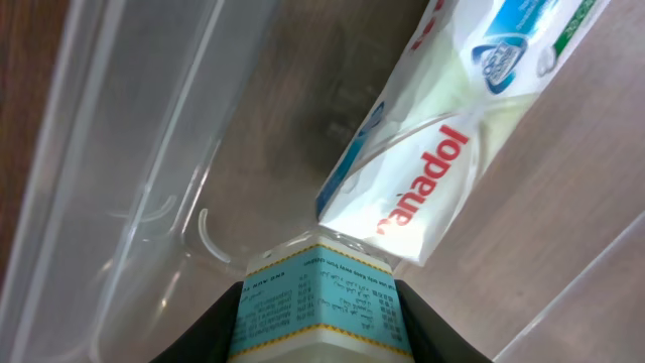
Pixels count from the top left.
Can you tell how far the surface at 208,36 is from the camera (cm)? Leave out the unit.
12.9
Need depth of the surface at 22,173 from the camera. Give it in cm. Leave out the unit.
14.8
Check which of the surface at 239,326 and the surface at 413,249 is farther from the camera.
surface at 413,249
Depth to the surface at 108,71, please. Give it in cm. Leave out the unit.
13.2
